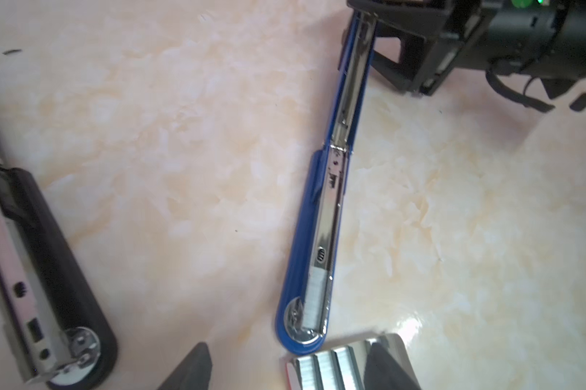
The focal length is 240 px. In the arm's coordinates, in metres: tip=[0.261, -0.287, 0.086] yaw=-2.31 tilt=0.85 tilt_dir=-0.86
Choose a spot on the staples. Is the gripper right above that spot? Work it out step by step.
Staples: pixel (328, 380)
Going straight down, the gripper lands at: (268, 341)
Error right in the image ≈ 0.041 m
Error up in the image ≈ -0.023 m
Image right, in the arm's axes = (cos(yaw), sin(yaw)) = (cos(-2.31), sin(-2.31)) = (-0.674, -0.739)
Image up, in the arm's axes = (-sin(yaw), cos(yaw)) = (0.739, -0.674)
Move = error right × image right + error up × image up = 0.041 × (-0.674, -0.739) + (-0.023) × (0.739, -0.674) = (-0.045, -0.015) m
Goal = tip + move = (0.261, -0.287) + (-0.045, -0.015) = (0.216, -0.302) m
Distance to move = √((-0.045)² + (-0.015)²) = 0.047 m
Lined up (within 0.02 m)? 0.047 ≥ 0.02, so no
